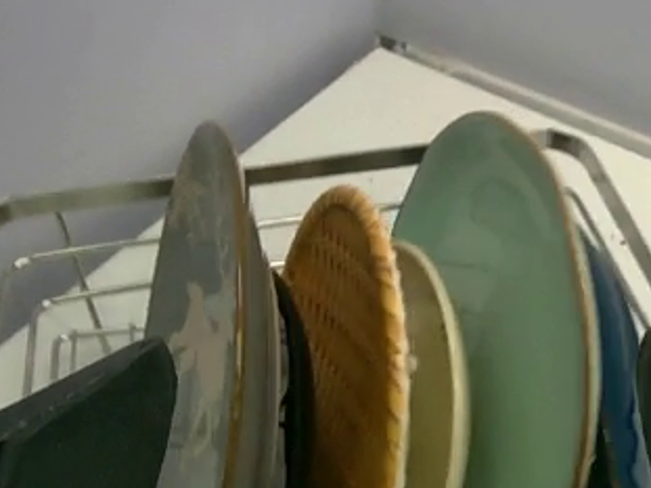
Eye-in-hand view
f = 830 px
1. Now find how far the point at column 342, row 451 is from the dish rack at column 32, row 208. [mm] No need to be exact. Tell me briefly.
Estimated: 209 mm.
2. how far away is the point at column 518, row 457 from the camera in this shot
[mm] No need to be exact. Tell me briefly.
About 279 mm.
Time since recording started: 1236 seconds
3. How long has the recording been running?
1236 seconds
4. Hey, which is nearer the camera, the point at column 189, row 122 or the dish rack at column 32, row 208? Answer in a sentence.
The dish rack at column 32, row 208 is nearer.
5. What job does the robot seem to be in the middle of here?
It seems to be handling dishes in a rack, either putting them in or taking them out.
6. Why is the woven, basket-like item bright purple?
It's not purple; it's golden brown.
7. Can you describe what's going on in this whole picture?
Several plates and a woven, basket-like item stand on edge in a metal wire rack. The plates include a patterned grey one, a cream one, a large pale green one and a blue one at the right. Behind them are a white surface and plain greyish-lavender walls, and a dark shape pokes in at the lower left.
